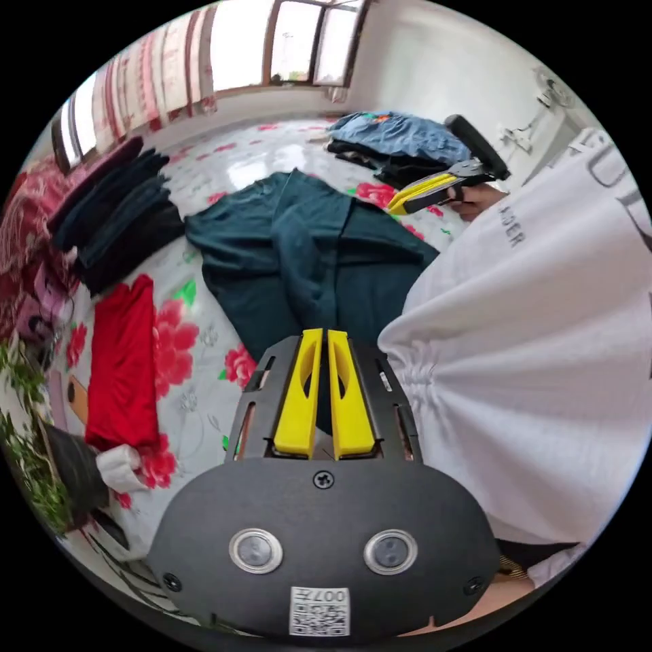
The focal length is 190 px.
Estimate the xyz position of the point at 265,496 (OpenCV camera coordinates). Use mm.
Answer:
(-18, 47, 41)

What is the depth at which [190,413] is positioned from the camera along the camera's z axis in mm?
261

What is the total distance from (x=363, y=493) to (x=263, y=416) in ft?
0.152

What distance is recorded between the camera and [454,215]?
600 mm

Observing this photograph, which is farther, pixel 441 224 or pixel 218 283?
pixel 441 224

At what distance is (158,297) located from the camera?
1.080 feet

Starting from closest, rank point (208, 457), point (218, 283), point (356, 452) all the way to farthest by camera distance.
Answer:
point (356, 452) → point (208, 457) → point (218, 283)

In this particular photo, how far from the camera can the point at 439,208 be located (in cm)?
60.1

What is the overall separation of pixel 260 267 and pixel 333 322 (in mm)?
193

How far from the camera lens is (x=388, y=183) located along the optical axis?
0.614 m

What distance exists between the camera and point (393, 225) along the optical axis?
1.600 feet

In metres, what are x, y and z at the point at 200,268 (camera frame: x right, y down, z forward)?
(-0.297, -0.145, 0.370)

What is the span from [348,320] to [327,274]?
4.56 inches

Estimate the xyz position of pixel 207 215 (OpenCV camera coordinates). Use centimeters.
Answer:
(-35.2, -33.7, 42.9)

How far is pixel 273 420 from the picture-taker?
6.8cm

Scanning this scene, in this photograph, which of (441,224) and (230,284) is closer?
(230,284)

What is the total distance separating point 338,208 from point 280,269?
0.276 metres

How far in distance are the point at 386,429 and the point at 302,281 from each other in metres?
0.351

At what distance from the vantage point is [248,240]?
390mm

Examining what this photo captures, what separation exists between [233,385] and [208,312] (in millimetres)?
155

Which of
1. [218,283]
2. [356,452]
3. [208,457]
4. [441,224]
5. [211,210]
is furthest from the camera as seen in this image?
[441,224]

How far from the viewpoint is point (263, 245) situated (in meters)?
0.395

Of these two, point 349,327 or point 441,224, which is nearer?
point 349,327
